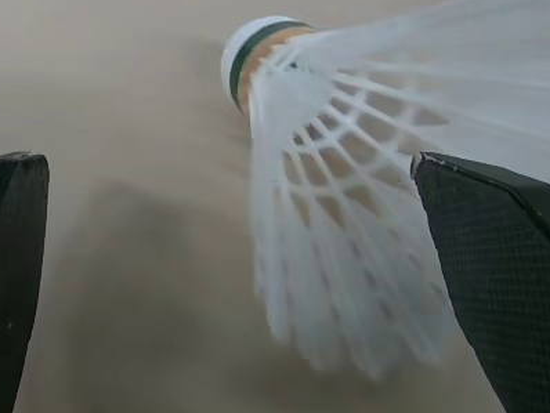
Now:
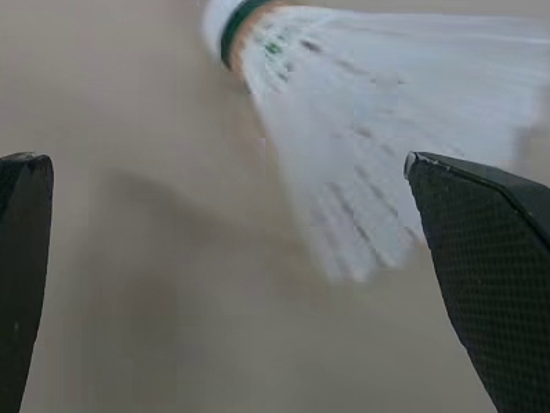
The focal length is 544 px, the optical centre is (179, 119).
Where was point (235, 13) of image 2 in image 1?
moved
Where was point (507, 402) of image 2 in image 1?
on the gripper
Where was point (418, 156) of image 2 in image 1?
on the gripper
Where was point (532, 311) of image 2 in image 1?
on the gripper
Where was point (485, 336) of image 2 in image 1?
on the gripper
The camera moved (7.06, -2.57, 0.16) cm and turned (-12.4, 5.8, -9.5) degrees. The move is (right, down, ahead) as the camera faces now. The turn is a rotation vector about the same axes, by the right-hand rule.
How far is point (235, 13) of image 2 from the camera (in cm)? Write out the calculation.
Match in image 1: it moved, so can't triangulate
Estimated depth ≈ 14.8 cm
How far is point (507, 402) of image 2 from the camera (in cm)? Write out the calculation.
Match in image 1: it moves with the camera, so can't triangulate
Estimated depth ≈ 7.2 cm
